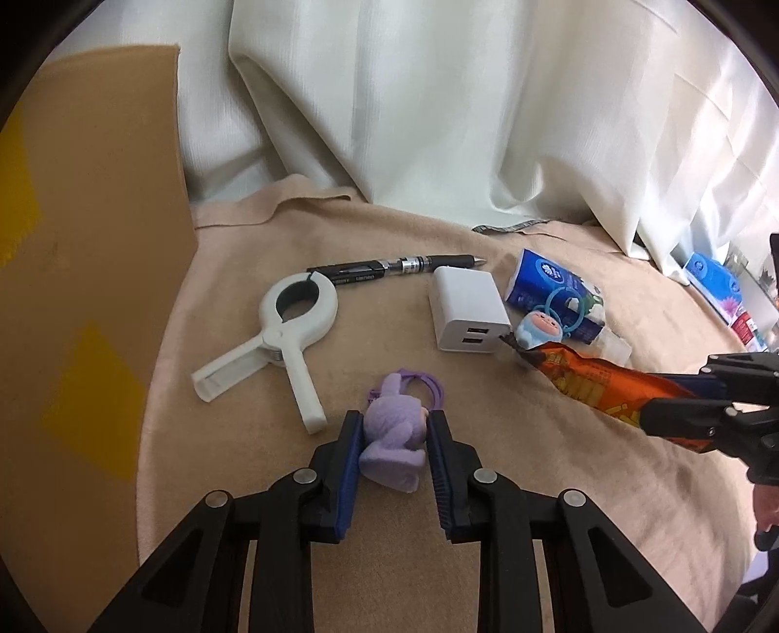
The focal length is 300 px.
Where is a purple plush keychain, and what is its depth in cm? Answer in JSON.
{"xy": [396, 418], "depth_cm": 10.8}
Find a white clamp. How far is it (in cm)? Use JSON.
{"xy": [282, 341], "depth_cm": 13.7}
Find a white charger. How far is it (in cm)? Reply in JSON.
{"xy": [466, 304], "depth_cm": 15.6}
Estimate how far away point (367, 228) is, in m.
0.226
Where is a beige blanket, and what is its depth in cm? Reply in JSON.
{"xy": [396, 574], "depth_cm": 9.0}
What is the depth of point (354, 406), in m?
0.136
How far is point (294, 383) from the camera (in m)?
0.126
